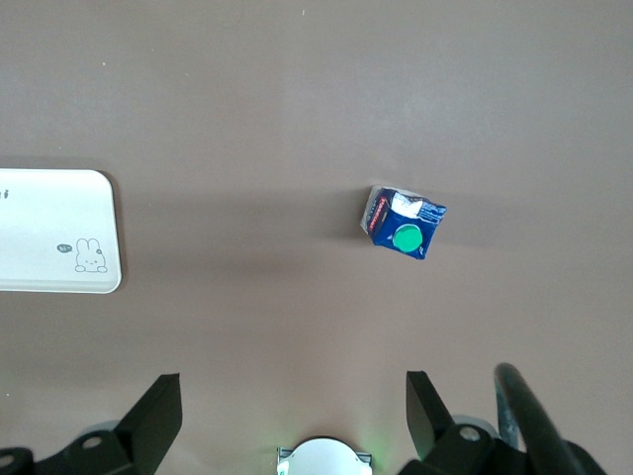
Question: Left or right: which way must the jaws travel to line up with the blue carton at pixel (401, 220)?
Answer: The blue carton at pixel (401, 220)? right.

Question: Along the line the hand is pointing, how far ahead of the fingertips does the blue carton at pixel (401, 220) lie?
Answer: Around 28.0 centimetres forward.

